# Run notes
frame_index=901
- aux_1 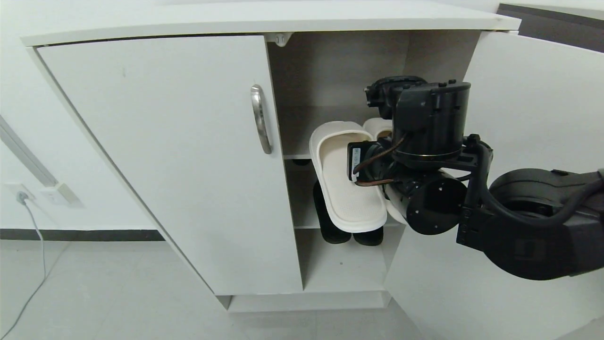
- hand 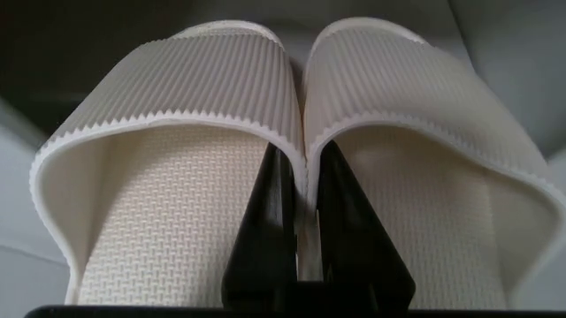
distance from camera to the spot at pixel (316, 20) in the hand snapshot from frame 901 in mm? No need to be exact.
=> 232 mm.
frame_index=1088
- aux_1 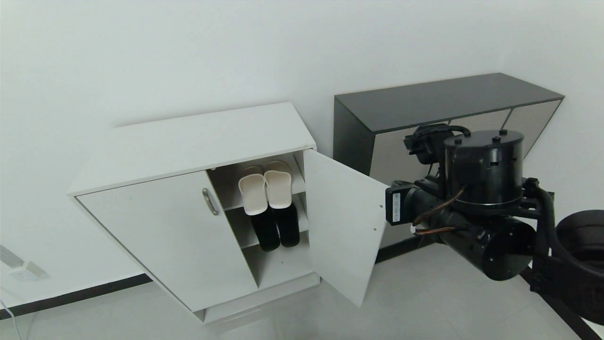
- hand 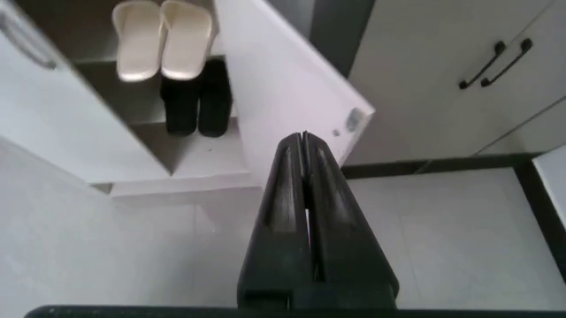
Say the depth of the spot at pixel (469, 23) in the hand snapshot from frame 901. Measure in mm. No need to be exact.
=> 223 mm.
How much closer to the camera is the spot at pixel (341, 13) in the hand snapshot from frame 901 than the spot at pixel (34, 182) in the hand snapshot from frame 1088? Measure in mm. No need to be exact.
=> 859 mm.
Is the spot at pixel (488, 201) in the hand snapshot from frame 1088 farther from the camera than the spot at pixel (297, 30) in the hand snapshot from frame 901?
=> Yes.
